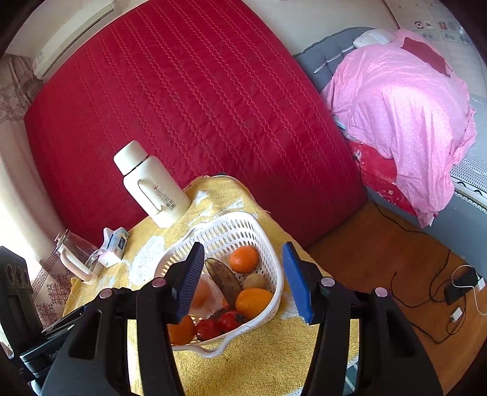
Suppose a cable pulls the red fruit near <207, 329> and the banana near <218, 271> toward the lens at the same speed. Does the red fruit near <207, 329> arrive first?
yes

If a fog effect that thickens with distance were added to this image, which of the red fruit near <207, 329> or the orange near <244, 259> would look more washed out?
the orange

